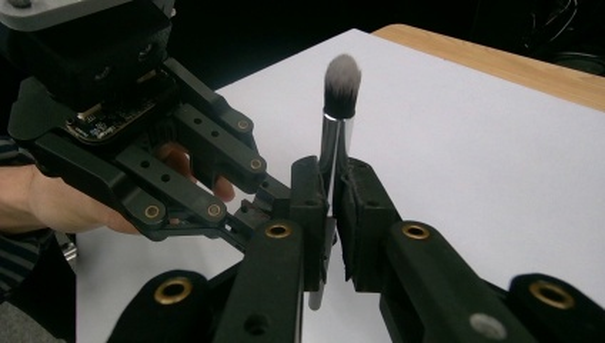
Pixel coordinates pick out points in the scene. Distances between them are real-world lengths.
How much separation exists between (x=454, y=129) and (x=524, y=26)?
4.782 feet

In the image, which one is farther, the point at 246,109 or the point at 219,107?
the point at 246,109

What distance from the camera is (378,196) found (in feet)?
0.27

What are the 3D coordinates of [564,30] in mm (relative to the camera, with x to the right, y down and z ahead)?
(1231, -658, 1446)

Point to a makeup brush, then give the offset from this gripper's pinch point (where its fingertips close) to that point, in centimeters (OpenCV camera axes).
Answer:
[338, 135], offset (0.2, -1.7, -2.5)

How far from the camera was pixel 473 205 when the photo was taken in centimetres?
25.1

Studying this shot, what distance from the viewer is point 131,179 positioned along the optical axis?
0.392 feet

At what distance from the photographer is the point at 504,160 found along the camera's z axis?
0.28 metres

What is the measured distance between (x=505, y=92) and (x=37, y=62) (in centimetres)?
40.4

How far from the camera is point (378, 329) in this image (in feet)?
0.65

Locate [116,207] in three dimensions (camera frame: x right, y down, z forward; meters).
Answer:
(-0.071, 0.014, 0.119)

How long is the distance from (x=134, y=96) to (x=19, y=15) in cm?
5.0

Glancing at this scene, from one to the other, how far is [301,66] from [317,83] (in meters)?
0.07

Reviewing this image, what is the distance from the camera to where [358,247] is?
7.9 cm

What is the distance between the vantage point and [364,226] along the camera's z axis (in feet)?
0.25

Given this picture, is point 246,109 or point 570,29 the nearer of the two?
point 246,109

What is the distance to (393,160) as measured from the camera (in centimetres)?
30.4

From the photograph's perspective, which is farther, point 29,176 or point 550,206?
point 550,206
